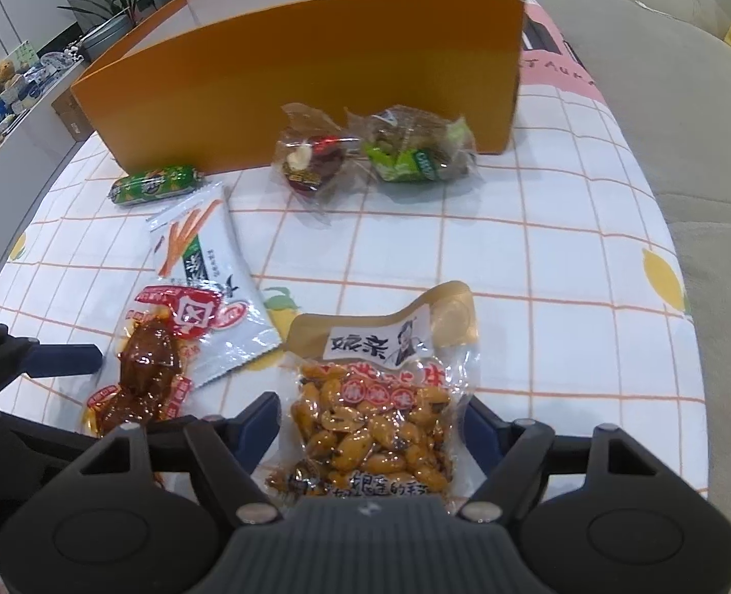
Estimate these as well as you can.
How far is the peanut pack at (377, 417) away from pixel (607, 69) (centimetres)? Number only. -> 45.3
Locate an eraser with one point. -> Eraser not found.
